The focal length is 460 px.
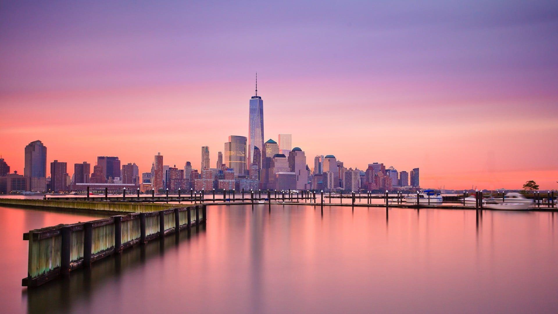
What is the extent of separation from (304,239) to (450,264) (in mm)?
9895

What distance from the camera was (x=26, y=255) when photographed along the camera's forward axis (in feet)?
68.0

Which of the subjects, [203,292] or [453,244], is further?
[453,244]

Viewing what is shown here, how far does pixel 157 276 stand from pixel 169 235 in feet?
38.8

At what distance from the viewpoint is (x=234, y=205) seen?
243 feet

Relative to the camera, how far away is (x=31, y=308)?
36.9 feet

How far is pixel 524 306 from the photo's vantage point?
1173 cm

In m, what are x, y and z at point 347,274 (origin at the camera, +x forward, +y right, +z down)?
(15.95, 2.35, 4.04)

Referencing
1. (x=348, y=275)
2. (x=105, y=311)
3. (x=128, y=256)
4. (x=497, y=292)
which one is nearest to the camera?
(x=105, y=311)

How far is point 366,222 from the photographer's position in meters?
39.0

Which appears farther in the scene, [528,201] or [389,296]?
[528,201]

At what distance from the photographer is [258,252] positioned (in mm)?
21266

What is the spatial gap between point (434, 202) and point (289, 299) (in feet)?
232

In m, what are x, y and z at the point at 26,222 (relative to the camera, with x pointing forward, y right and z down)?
(40.75, -22.21, 5.79)

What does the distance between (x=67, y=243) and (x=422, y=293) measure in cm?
1064

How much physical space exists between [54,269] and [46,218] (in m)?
36.9

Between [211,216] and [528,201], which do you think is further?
[528,201]

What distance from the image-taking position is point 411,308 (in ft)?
37.1

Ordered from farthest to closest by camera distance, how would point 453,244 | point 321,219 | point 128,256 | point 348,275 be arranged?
point 321,219 > point 453,244 > point 128,256 > point 348,275

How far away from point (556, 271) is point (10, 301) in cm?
1744

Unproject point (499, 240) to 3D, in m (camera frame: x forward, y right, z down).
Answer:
(25.45, 12.10, 4.60)

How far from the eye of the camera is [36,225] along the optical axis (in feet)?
124

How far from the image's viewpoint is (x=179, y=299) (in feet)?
40.3
